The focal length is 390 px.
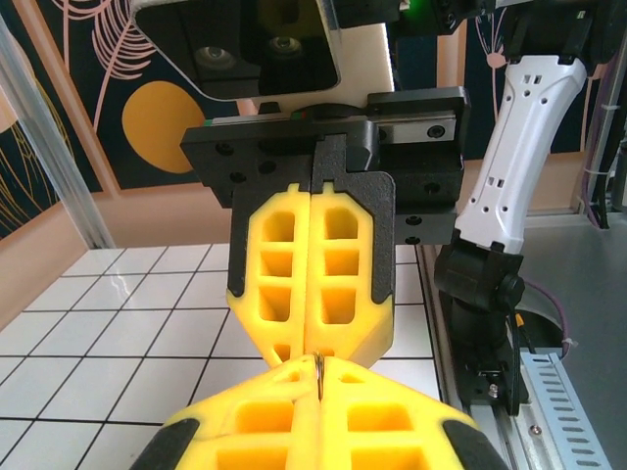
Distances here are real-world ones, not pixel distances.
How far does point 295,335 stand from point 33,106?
870mm

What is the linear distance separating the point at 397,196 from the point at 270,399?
0.105 m

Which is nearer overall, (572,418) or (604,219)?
(572,418)

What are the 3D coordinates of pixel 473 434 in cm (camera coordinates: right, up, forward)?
(2.5, -3.1, 6.0)

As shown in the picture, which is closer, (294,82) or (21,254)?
(294,82)

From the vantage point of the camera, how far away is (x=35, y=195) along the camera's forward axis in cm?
76.8

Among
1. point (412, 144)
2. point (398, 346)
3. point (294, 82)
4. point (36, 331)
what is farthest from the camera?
point (36, 331)

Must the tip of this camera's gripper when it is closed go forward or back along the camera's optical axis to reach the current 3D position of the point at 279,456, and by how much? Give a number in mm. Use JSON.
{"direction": "back", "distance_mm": 35}

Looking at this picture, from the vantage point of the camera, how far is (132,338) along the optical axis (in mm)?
590

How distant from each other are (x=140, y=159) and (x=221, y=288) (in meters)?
0.344

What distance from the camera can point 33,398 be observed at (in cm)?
51.6

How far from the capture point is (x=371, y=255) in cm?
11.4

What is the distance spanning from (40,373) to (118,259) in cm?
28.6

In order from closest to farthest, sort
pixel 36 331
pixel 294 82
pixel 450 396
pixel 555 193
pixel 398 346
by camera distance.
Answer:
pixel 294 82 → pixel 450 396 → pixel 398 346 → pixel 36 331 → pixel 555 193

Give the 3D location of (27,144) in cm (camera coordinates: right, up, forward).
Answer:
(-56.1, 18.3, 75.8)

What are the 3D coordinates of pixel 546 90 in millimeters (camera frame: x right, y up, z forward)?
(224, 140, 366)

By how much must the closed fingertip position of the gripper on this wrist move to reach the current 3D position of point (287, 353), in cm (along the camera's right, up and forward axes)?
(-0.8, 0.0, 2.0)

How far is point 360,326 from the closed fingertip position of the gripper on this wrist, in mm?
22

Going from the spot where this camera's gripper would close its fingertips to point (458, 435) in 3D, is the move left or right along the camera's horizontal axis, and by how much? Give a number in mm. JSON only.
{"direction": "right", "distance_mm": 21}

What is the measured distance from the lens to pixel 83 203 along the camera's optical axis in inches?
33.53

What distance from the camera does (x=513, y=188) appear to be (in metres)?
0.386

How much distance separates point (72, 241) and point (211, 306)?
1.452 ft

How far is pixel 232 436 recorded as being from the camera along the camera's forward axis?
0.060 metres

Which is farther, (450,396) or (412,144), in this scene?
(450,396)

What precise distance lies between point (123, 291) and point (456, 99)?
27.84 inches

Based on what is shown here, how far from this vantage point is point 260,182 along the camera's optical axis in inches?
5.02

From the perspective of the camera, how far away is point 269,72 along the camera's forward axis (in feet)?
0.350
